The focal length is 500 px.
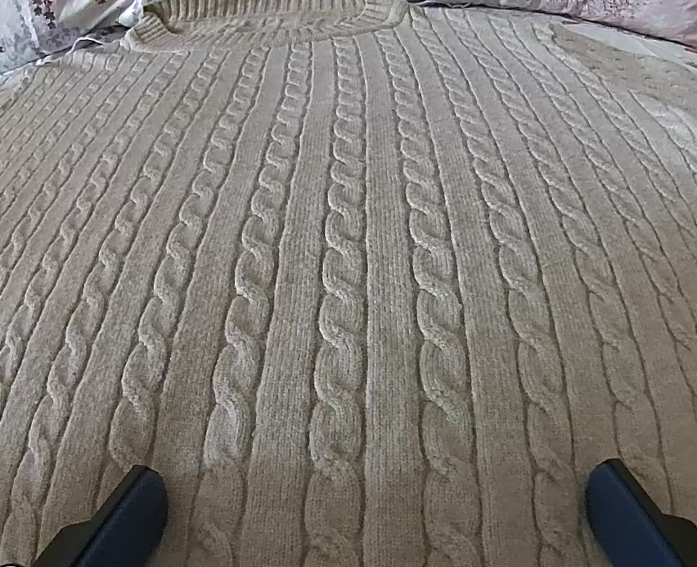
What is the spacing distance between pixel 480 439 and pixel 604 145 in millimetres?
168

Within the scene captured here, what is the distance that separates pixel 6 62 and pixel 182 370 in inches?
17.40

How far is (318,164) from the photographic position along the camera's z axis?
0.649ft

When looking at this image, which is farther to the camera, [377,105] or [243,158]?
[377,105]

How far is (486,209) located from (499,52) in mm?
175

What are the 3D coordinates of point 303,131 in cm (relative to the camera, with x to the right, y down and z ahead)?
(-2.1, -6.9, 22.0)

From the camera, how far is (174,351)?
13.6cm

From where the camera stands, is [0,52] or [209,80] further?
[0,52]

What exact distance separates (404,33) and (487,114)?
0.14m

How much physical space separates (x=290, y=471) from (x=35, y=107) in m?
0.32

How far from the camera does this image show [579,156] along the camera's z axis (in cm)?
20.1

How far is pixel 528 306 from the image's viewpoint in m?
0.14

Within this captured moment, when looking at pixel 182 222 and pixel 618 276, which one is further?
pixel 182 222

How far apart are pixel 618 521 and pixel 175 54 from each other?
0.37 metres

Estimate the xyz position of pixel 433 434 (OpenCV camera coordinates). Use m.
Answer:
(0.020, 0.036, 0.115)

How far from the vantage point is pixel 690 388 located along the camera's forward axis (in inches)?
4.67

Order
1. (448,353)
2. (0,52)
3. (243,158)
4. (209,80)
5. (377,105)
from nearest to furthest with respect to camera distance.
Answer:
(448,353), (243,158), (377,105), (209,80), (0,52)

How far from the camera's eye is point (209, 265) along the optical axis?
159 mm

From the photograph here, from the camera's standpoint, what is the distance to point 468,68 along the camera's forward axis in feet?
0.89

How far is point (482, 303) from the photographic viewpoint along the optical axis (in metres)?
0.14

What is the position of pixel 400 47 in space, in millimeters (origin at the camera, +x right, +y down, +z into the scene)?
(31, -152, 298)

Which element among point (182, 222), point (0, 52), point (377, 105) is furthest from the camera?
point (0, 52)

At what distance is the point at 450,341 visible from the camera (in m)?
0.13
